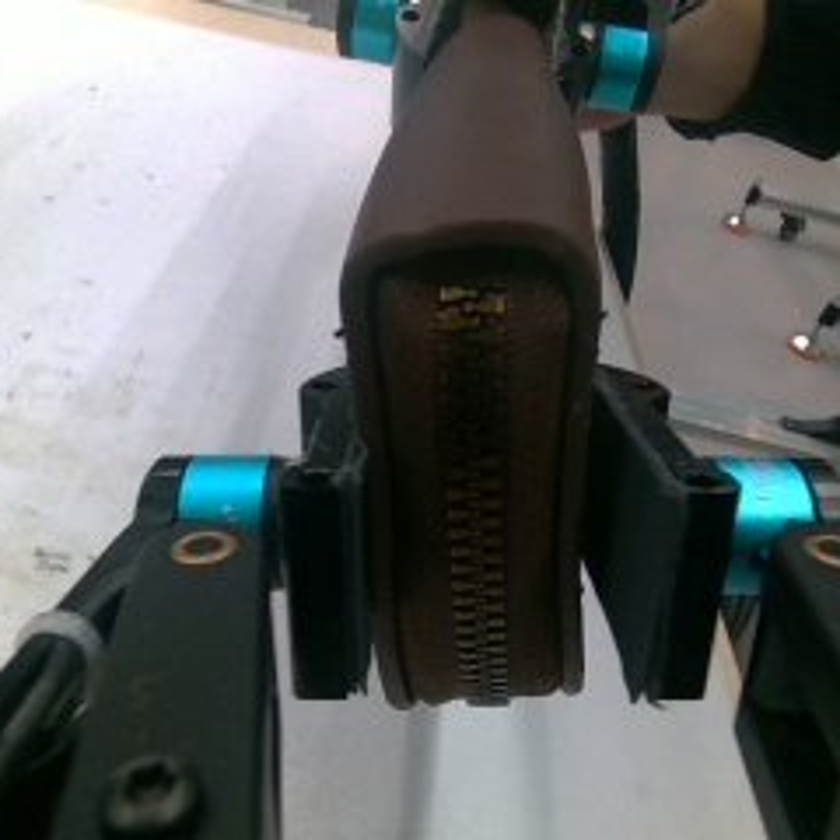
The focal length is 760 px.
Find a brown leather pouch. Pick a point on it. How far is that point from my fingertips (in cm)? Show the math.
Where the fingertips would meet: at (474, 470), depth: about 11.4 cm
Brown leather pouch: at (467, 271), depth: about 7.6 cm
Ahead = object depth - fingertip depth = 7.6 - 11.4 = -3.8 cm
Right of the fingertips: about -0.4 cm
Down from the fingertips: about -2.2 cm
Straight-line distance = sqrt(ahead^2 + right^2 + down^2) = sqrt((-3.8)^2 + (-0.4)^2 + (-2.2)^2) = 4.4 cm
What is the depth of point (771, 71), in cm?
28.2
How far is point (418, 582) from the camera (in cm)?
9.0
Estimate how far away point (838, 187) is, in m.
2.29
